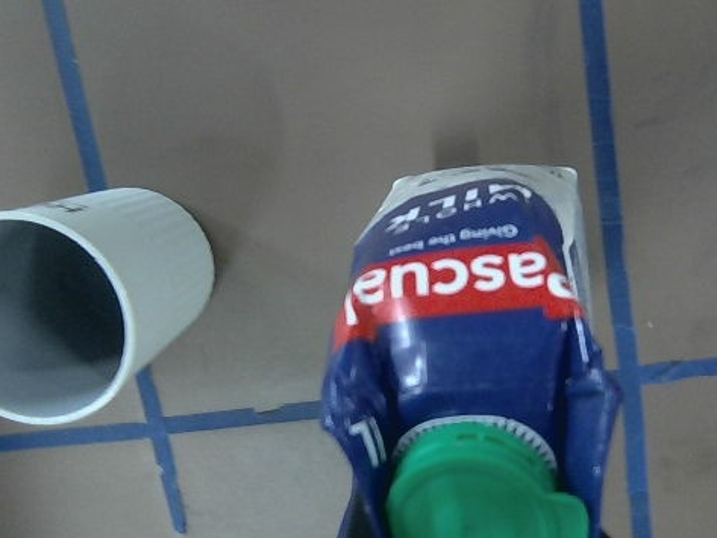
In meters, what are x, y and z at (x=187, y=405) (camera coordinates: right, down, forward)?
(-0.089, 0.071, 0.377)

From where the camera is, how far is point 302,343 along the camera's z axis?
358mm

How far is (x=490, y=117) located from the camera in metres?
0.316

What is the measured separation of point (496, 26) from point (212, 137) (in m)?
0.141

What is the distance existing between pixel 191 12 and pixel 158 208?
90 mm

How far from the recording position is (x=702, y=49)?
29.4 cm

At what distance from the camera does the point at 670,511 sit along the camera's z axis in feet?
1.137

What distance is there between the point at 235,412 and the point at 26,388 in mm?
108

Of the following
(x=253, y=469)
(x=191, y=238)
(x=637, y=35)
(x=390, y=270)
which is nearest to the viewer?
(x=390, y=270)

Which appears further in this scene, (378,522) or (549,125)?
(549,125)

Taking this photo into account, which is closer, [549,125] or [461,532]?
[461,532]

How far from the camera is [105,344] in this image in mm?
351

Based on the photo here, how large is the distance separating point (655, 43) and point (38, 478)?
387mm

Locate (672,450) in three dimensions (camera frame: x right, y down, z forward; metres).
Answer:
(0.155, 0.090, 0.339)

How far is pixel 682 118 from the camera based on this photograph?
30.2 cm

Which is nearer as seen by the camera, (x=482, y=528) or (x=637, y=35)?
(x=482, y=528)

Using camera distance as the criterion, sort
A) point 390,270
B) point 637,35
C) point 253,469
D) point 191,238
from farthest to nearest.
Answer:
point 253,469
point 191,238
point 637,35
point 390,270

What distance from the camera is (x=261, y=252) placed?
1.149 feet

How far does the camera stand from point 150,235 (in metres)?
0.301

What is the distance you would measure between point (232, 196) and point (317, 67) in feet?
0.243

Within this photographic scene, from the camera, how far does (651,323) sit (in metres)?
0.326

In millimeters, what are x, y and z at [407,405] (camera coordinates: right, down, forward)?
(9, 26, 134)

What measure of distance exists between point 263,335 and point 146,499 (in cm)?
11.9
